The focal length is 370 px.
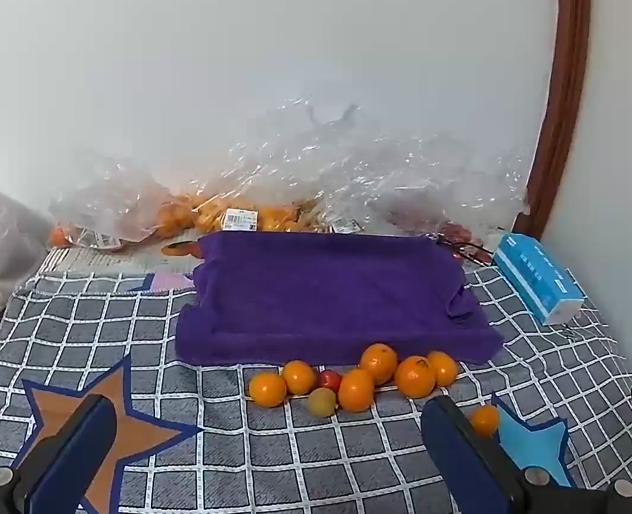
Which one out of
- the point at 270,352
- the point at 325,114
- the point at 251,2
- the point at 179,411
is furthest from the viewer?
the point at 325,114

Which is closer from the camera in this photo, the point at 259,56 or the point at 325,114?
the point at 259,56

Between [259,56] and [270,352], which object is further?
[259,56]

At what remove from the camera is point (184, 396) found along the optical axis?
307mm

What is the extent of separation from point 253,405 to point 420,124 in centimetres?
56.0

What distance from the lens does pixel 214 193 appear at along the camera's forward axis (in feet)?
1.833

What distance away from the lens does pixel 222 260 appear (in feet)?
1.487

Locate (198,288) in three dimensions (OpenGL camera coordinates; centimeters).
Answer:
(-13.7, -3.6, -41.3)

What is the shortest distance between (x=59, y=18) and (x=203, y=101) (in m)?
0.303

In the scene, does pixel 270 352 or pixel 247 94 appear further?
pixel 247 94

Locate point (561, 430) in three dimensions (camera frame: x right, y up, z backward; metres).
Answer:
(0.286, -0.181, -0.311)

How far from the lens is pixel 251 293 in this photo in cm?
44.5

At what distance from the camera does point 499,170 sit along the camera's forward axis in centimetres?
61.7

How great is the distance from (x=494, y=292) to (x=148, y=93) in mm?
630

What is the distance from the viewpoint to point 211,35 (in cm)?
48.8

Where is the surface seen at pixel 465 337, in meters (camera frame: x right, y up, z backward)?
(0.175, -0.088, -0.392)

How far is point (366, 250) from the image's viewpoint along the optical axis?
54.5 centimetres

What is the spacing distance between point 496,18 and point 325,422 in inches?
29.24

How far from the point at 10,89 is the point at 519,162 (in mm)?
1019

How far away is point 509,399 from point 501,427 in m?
0.043

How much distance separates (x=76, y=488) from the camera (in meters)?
0.064

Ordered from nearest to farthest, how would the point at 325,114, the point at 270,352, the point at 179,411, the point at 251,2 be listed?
the point at 179,411 < the point at 270,352 < the point at 251,2 < the point at 325,114

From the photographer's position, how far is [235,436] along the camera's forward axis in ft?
0.943
